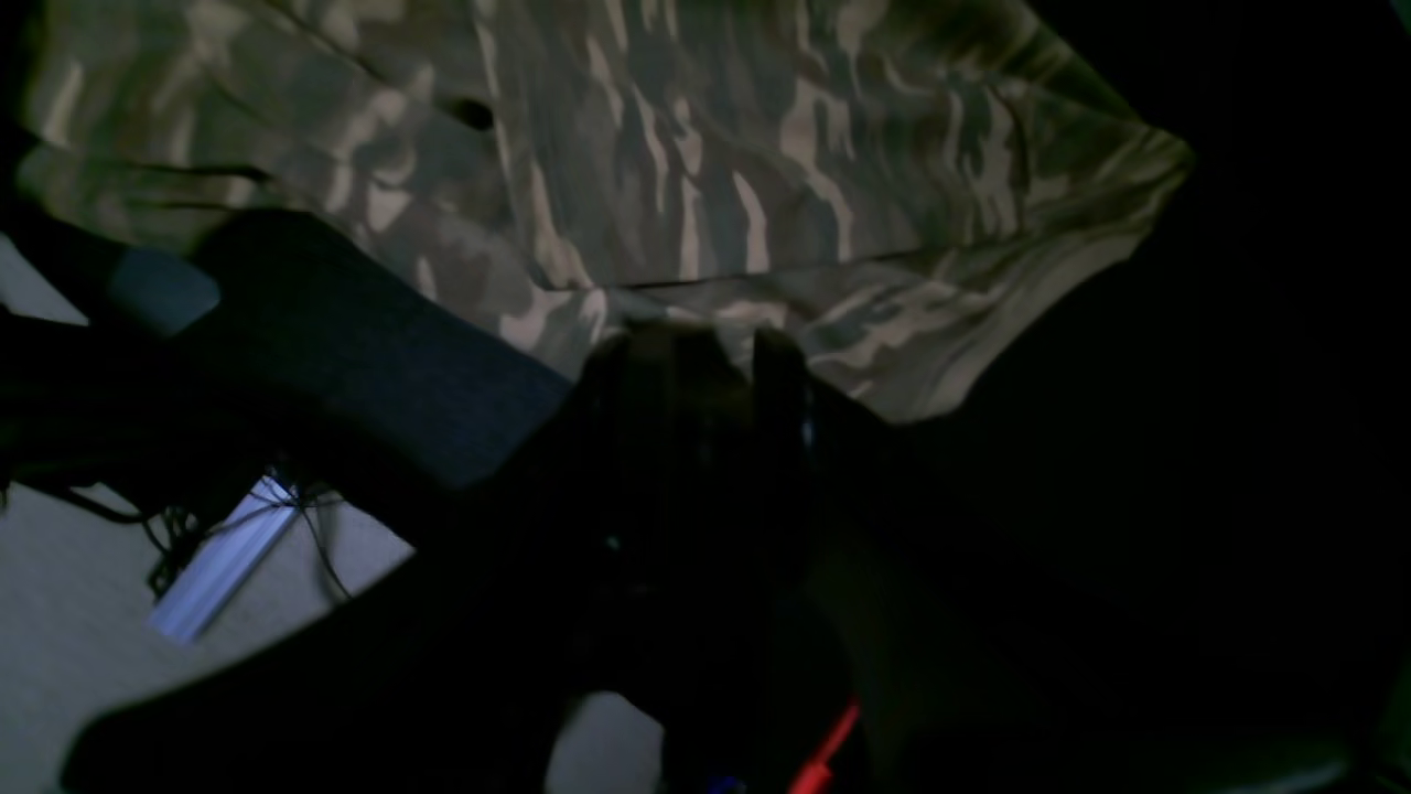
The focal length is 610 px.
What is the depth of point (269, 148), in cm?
22.0
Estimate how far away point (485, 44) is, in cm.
23.5
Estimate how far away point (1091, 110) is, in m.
0.31
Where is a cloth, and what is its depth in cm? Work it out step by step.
Position in the image: (850, 172)
Edge pixels: (47, 211), (1161, 211)
Size in pixels = 1161 − 47 = 1114 px
True size ≈ 49.6 cm
Distance = focal length × true size / size in pixels = 610 × 49.6 / 1114 = 27.2 cm
